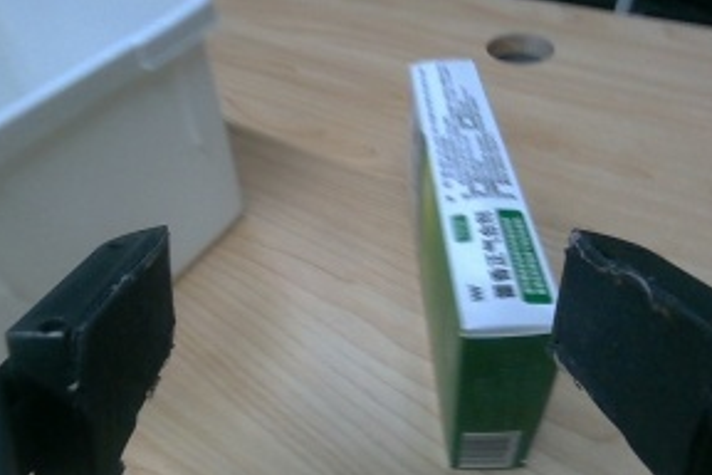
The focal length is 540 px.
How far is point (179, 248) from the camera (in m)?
0.276
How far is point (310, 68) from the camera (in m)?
0.429
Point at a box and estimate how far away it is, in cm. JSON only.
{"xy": [488, 288], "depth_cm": 14.8}
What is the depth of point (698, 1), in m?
1.530
